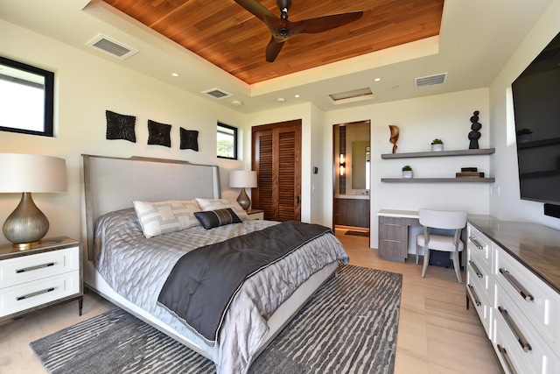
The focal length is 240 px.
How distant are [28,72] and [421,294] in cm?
475

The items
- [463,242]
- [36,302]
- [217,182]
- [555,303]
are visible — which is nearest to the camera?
[555,303]

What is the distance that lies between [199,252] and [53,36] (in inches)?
107

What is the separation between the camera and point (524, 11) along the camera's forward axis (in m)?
1.98

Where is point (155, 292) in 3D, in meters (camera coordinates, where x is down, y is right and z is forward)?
(0.79, -0.94, 1.83)

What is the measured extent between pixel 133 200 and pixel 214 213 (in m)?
1.01

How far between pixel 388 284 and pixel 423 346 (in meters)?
1.14

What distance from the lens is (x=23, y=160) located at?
1.96m

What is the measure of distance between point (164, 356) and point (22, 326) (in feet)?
4.75

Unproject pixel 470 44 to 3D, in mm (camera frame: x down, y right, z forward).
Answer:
(-1451, 1937, 2473)

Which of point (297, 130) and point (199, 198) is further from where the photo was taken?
point (297, 130)

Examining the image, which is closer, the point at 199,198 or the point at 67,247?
the point at 67,247

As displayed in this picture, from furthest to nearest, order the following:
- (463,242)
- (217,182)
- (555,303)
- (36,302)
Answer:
(217,182)
(463,242)
(36,302)
(555,303)

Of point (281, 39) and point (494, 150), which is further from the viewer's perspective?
point (494, 150)

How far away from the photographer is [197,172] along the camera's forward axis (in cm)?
393

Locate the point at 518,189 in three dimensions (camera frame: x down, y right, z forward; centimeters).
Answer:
(3, 247, 252)

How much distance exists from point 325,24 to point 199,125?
106 inches

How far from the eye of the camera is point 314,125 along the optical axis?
14.8ft

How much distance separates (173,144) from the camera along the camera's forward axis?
3717 mm

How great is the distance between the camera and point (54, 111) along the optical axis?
258cm

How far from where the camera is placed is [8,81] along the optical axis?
93.2 inches

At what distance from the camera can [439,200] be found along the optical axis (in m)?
3.97

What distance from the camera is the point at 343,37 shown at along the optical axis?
2.82m
